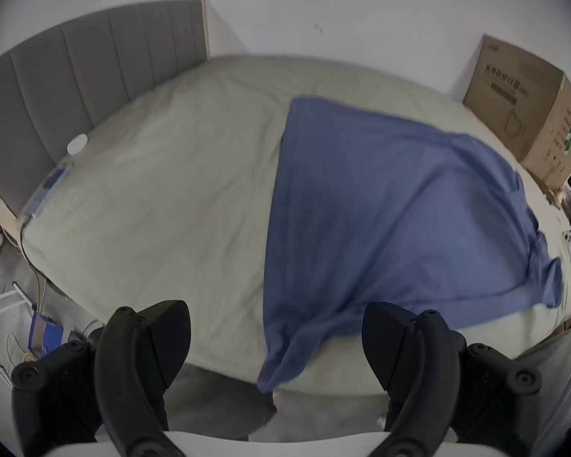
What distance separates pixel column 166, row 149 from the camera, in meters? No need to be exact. It's roughly 0.29 meters from the lens.
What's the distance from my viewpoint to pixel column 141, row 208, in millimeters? Pixel column 141, row 208 sits about 220 millimeters away.
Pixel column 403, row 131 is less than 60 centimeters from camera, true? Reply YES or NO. YES.
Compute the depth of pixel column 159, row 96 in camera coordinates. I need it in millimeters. Estimated at 440 millimeters.
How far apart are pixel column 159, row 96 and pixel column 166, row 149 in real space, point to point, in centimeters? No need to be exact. roughly 33 centimeters
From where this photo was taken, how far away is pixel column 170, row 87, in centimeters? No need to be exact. Maybe 49 centimeters.
